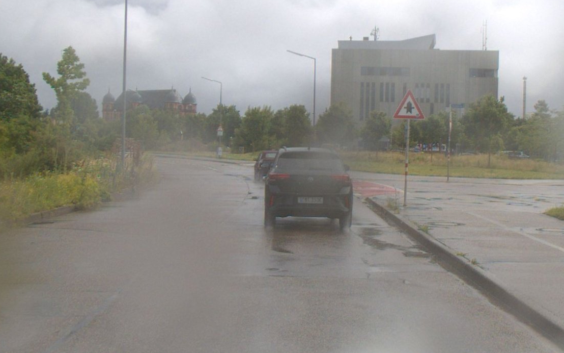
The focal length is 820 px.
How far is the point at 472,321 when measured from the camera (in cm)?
764

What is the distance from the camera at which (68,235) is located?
47.9ft

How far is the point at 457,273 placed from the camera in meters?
11.2

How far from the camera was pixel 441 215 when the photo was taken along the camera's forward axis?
1804cm

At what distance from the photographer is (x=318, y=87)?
21126 mm

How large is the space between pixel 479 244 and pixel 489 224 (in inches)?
139

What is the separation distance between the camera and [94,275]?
33.4 feet

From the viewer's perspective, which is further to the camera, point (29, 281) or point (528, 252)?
point (528, 252)

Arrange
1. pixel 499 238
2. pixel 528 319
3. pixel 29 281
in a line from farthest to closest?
1. pixel 499 238
2. pixel 29 281
3. pixel 528 319

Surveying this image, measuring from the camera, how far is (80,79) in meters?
36.8

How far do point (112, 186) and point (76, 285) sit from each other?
17152 mm

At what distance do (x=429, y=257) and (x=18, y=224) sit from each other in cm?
841

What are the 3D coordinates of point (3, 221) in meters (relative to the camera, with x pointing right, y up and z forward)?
(-5.28, -0.80, 16.00)

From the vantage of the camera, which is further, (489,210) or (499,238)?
(489,210)

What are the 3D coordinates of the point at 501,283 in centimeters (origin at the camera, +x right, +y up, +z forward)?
(242, -113, 904)

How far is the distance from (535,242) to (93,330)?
8115mm

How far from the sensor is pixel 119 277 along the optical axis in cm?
1001

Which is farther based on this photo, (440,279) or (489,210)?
(489,210)

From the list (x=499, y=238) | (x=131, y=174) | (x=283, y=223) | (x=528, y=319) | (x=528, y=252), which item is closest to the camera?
(x=528, y=319)

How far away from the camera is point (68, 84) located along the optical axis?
119 feet

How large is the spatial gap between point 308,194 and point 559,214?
6060 mm

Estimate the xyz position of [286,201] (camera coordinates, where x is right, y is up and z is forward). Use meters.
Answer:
(0.09, -0.45, 15.56)

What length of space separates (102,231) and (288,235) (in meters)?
3.42
